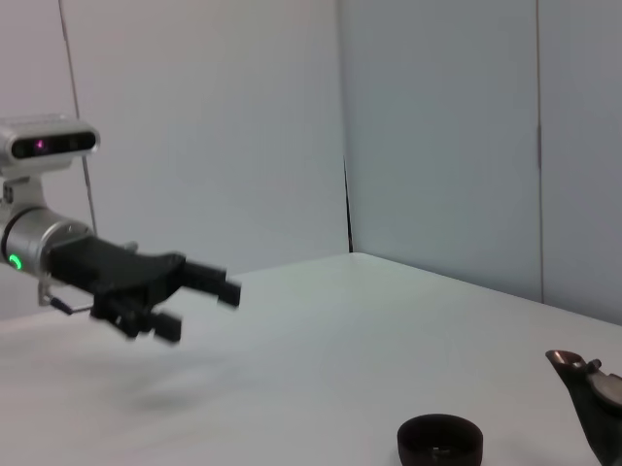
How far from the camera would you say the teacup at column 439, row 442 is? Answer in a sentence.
The distance between the lens and the teacup at column 439, row 442 is 37.0 centimeters.
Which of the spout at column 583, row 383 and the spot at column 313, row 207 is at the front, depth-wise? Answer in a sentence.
Looking at the spout at column 583, row 383 and the spot at column 313, row 207, the camera sits closer to the spout at column 583, row 383.
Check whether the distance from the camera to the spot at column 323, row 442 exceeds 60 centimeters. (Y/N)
N.
